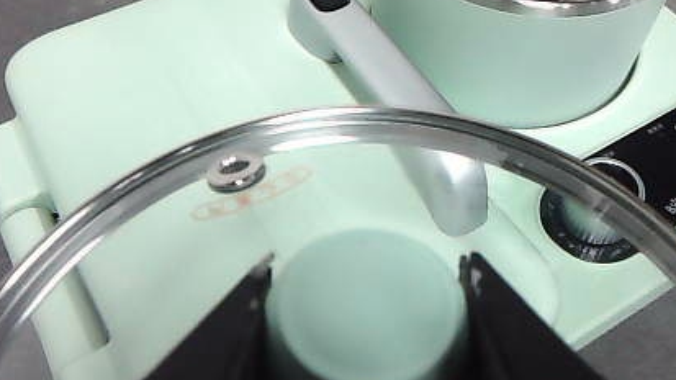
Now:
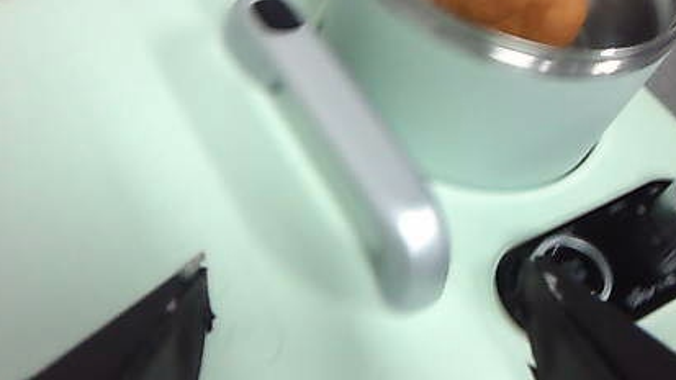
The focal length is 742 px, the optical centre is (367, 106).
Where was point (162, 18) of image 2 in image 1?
[238, 14]
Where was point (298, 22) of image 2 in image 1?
[346, 2]
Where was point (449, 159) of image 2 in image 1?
[494, 103]
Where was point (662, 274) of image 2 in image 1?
out of view
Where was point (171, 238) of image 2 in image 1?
[264, 189]
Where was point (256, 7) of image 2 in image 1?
out of view
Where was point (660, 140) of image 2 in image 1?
out of view
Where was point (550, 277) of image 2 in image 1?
on the gripper
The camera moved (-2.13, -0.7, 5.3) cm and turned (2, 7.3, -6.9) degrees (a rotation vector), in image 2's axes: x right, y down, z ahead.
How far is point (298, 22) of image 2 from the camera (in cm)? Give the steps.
In image 1: (346, 2)
Lens distortion: small
Corrected for the turn = (346, 2) rotated by (-2, -7.3, 6.9) degrees = (262, 20)
Shift in x = 262 - 298 = -36 px
Pixels from centre = 262 - 367 = -105 px
Depth = (focal length * move right - pixels from centre * move ahead) / shift = (742 * (-2.13) - (-105) * 5.3) / (-36) = (-1580.46 - (-556.5)) / (-36) = -1023.96 / (-36) = 28.4 cm
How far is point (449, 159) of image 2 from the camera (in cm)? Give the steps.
In image 1: (494, 103)
Lens distortion: small
Corrected for the turn = (494, 103) rotated by (-2, -7.3, 6.9) degrees = (396, 138)
Shift in x = 396 - 449 = -53 px
Pixels from centre = 396 - 367 = 29 px
Depth = (focal length * move right - pixels from centre * move ahead) / shift = (742 * (-2.13) - 29 * 5.3) / (-53) = (-1580.46 - 153.7) / (-53) = -1734.16 / (-53) = 32.7 cm
